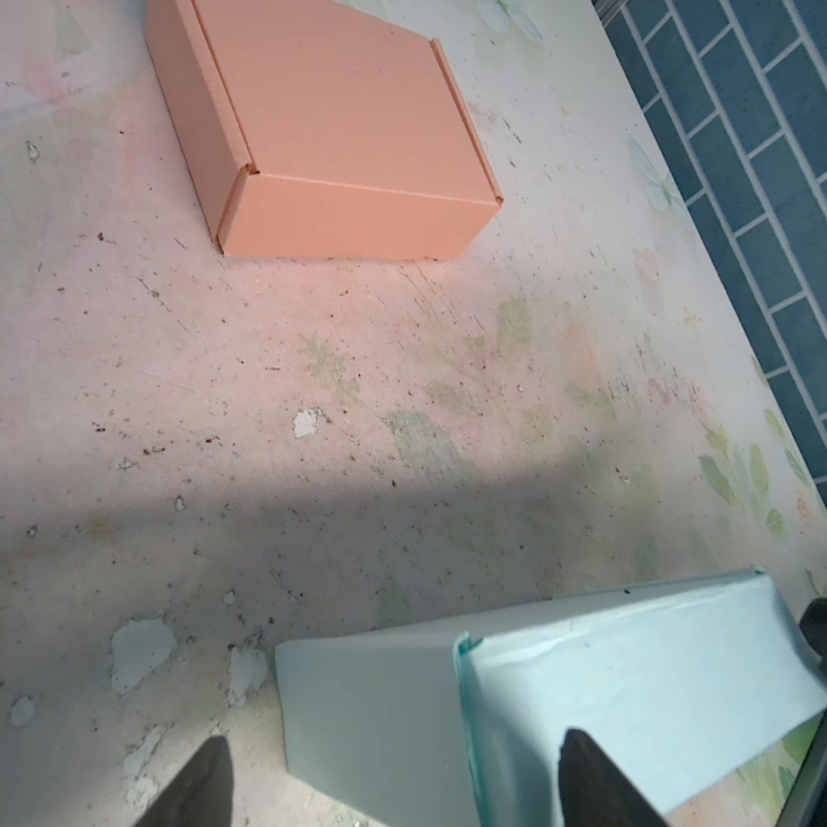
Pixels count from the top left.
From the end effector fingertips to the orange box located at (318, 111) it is 9.0 inches.
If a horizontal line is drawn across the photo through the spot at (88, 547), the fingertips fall below it.
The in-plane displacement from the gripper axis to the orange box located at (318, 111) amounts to 1.1 inches left and 4.6 inches up.
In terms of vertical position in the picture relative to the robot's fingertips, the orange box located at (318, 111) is further up.
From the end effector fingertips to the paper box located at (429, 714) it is 0.7 inches.
